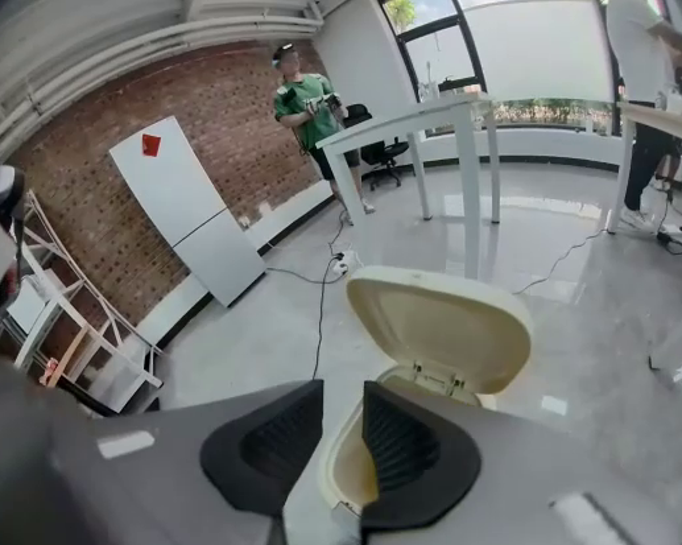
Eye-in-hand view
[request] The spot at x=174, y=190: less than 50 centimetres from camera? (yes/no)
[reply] No
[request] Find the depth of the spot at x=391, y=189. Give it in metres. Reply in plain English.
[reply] The spot at x=391, y=189 lies at roughly 2.345 metres from the camera.
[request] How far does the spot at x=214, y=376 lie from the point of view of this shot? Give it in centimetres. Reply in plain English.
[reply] Seen from the camera, the spot at x=214, y=376 lies at a depth of 103.2 centimetres.
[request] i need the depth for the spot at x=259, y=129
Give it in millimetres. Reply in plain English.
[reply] The spot at x=259, y=129 lies at roughly 1982 millimetres from the camera.
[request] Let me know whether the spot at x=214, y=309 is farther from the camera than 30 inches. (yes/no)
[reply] Yes
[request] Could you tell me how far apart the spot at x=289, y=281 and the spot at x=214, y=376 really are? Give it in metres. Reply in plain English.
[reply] Measured in 3D, the distance from the spot at x=289, y=281 to the spot at x=214, y=376 is 0.854 metres.
